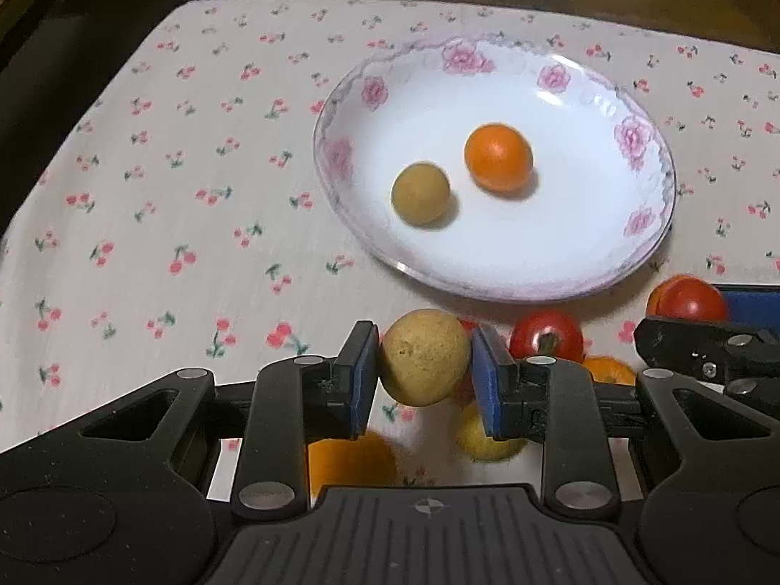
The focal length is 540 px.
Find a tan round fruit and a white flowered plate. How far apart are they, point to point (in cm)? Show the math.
Tan round fruit: at (425, 357), depth ≈ 14.0 cm
White flowered plate: at (639, 137), depth ≈ 28.2 cm
Gap in the image plane ≈ 14.3 cm
Depth gap = 28.2 - 14.0 = 14.2 cm
Total distance = √(gap in the image plane² + depth gap²) = √(14.3² + 14.2²) = 20.2 cm
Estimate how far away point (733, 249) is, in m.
0.270
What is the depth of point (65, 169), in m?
0.261
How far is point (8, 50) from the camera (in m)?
0.255
